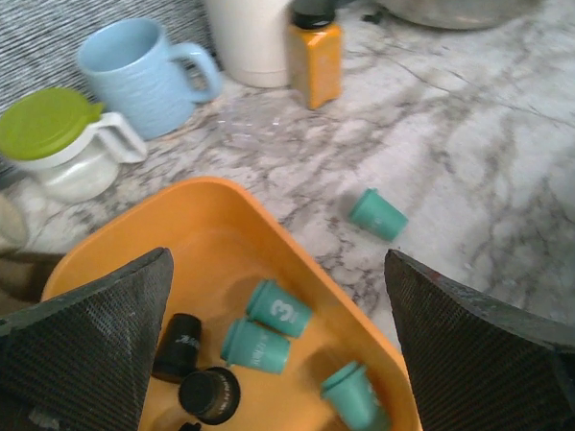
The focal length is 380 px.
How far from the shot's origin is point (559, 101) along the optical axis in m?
0.386

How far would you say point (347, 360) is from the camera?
264mm

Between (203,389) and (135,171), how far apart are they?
245 mm

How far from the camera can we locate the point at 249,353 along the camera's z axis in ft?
0.794

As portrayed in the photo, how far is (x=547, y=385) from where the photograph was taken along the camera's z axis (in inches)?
2.28

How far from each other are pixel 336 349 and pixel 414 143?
0.715ft

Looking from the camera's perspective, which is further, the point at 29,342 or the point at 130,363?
the point at 130,363

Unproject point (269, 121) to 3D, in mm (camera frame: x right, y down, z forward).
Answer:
(-19, -99, 394)

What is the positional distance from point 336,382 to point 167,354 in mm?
112

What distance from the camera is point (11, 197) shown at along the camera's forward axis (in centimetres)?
38.6

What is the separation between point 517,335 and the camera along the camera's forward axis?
0.223 ft

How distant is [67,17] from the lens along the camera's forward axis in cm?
39.2

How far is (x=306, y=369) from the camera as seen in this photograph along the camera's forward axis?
0.885 feet

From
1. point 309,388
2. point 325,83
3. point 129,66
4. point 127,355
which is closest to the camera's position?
point 127,355

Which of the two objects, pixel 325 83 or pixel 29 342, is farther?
pixel 325 83

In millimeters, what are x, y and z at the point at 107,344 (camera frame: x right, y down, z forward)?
(-47, 33, 97)

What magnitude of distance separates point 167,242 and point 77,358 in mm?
243

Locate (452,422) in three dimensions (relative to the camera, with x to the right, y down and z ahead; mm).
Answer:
(40, 50, 91)

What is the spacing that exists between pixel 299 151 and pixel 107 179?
0.641ft

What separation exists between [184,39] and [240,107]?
0.186 meters

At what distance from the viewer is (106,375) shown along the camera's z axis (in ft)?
0.314

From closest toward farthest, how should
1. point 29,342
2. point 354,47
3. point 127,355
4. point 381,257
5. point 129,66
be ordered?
point 29,342
point 127,355
point 381,257
point 129,66
point 354,47

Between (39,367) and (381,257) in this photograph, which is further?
(381,257)
